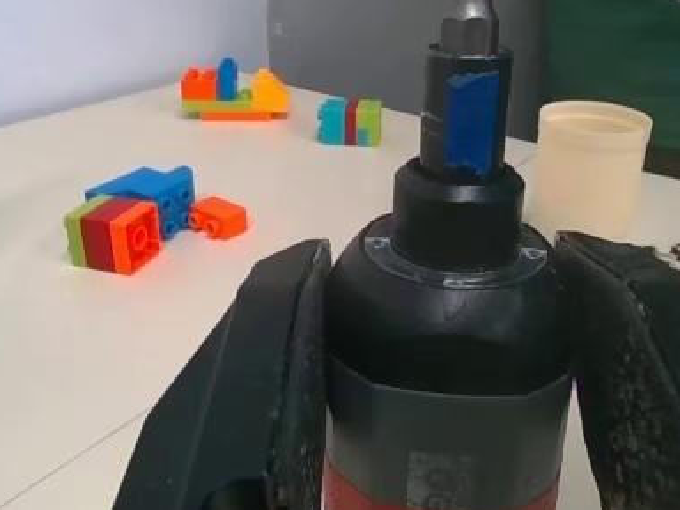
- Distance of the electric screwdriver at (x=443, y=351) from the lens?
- ~81 mm
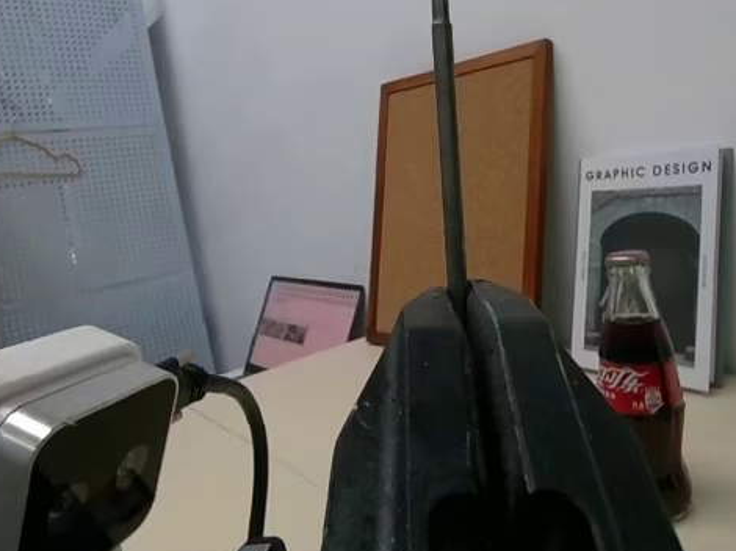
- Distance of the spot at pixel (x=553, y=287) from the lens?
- ~786 mm
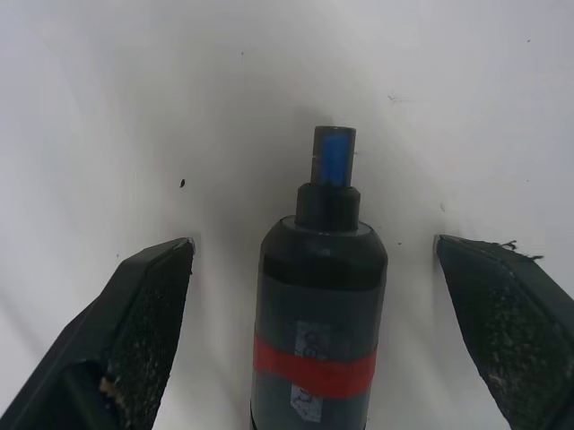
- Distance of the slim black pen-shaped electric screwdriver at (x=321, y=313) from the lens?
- ~81 mm
